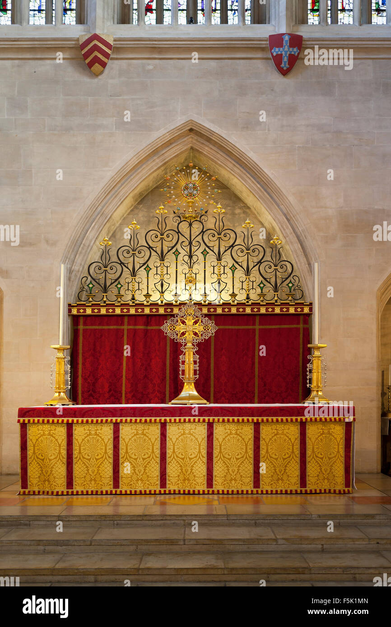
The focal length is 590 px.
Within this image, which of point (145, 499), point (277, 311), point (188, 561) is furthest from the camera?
point (277, 311)

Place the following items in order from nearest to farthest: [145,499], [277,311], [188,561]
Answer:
[188,561] → [145,499] → [277,311]

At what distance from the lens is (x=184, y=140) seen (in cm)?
788

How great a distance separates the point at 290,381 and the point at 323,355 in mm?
534

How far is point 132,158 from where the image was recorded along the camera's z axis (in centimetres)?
762

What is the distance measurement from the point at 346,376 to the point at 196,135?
372 cm

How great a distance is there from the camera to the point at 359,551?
4.31 metres

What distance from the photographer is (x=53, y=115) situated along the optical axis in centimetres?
764

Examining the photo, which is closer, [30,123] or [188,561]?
[188,561]

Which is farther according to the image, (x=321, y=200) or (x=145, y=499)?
(x=321, y=200)

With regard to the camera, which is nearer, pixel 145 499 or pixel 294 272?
pixel 145 499

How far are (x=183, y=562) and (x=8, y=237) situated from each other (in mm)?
4941

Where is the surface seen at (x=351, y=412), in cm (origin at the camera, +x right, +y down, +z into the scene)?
(145, 93, 547)

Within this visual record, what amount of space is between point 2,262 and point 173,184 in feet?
8.84

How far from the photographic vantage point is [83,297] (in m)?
7.98

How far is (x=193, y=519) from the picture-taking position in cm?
467

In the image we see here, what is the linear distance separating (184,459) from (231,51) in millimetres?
5358

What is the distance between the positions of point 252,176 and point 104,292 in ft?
8.16

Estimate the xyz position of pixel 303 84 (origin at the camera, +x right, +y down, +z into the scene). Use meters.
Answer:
(1.42, -3.01, 7.70)

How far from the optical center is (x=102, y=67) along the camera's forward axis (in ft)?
25.1

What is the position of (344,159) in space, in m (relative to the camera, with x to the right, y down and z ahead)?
(1.93, -2.01, 7.59)

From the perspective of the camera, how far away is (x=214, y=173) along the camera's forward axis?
8.41m

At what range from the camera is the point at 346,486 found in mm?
5492
